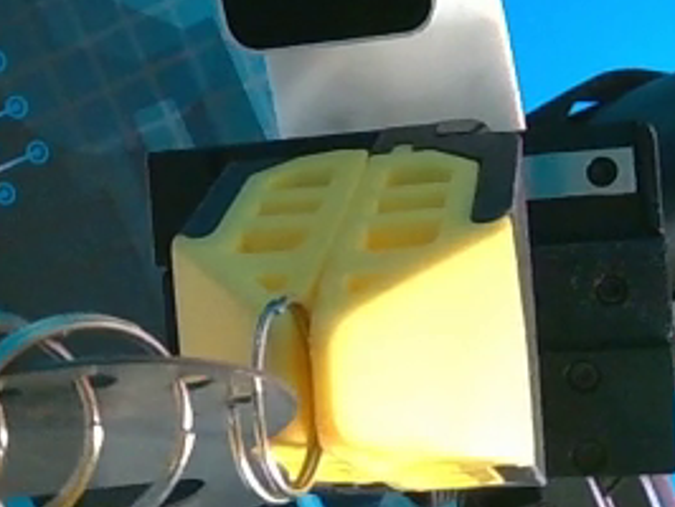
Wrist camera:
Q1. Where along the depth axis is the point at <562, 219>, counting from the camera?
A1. 19.3 centimeters

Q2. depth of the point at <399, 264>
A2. 12.7 centimeters

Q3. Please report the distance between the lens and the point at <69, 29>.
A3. 71.2 centimeters

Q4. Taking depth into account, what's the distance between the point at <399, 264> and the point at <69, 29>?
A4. 64.0 centimeters

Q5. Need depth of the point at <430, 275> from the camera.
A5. 12.5 centimeters

